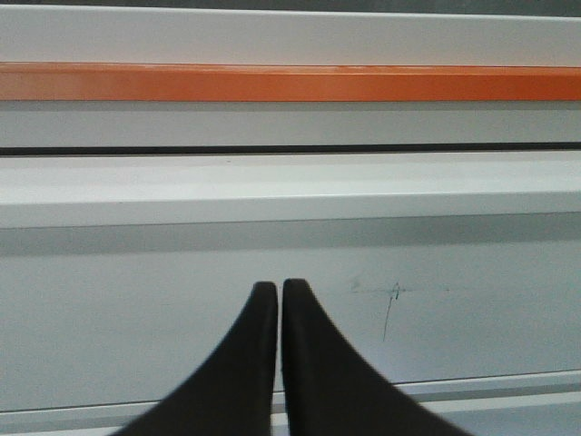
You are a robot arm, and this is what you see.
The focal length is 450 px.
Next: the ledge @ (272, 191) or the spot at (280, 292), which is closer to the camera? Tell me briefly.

the spot at (280, 292)

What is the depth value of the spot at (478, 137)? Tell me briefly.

Depth: 37 cm.

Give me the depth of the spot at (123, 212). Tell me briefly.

It's about 30 cm away.

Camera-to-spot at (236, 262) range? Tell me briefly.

Close to 34 cm.

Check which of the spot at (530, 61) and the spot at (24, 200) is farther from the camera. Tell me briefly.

That would be the spot at (530, 61).

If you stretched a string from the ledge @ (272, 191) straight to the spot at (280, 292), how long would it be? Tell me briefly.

It comes to 21 cm.

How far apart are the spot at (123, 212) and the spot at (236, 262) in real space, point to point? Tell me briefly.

Roughly 9 cm in a straight line.

